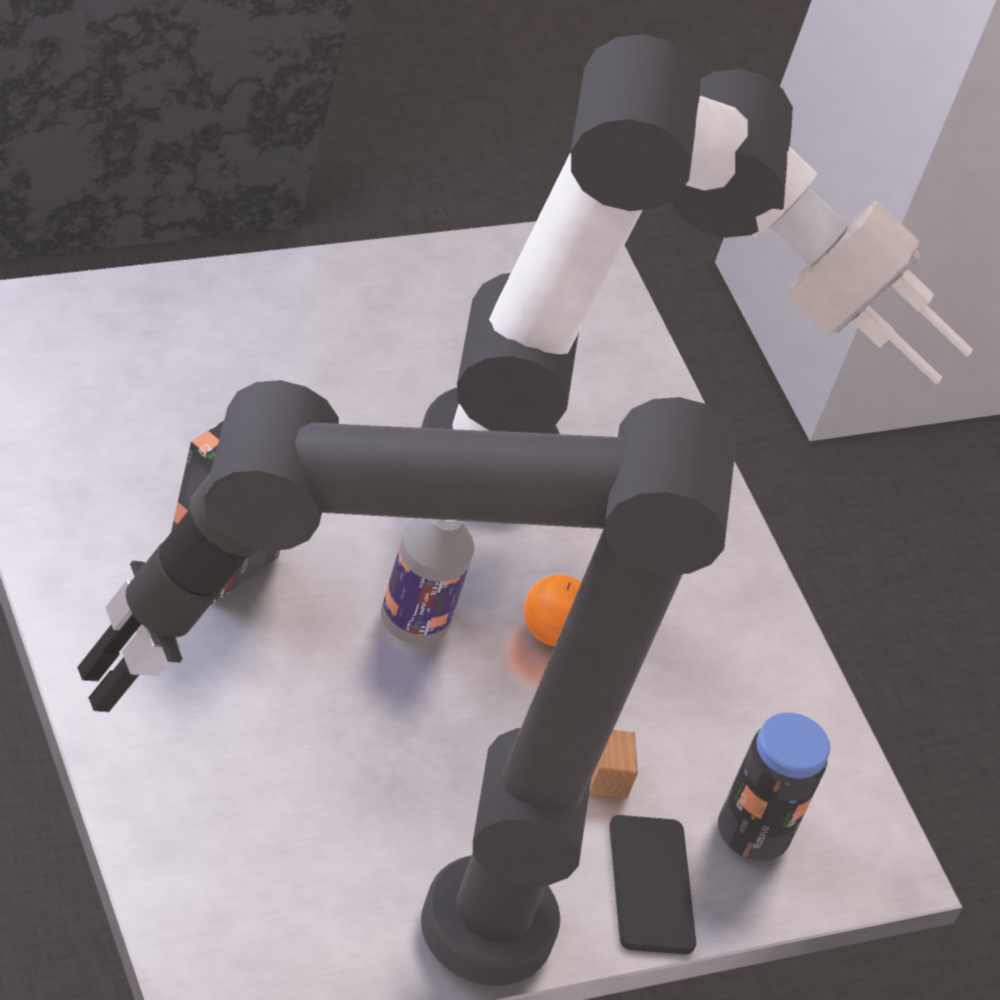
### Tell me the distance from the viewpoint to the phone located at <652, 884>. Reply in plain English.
That's 3.07 m.

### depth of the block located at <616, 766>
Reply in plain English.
3.10 m or so.

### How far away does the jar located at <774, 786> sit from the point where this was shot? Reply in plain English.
3.03 m from the camera.

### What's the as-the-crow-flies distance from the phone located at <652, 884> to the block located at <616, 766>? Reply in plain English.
Approximately 0.11 m.

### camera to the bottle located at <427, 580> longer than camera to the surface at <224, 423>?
yes

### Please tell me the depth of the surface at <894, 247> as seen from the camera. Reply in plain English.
Roughly 3.15 m from the viewpoint.

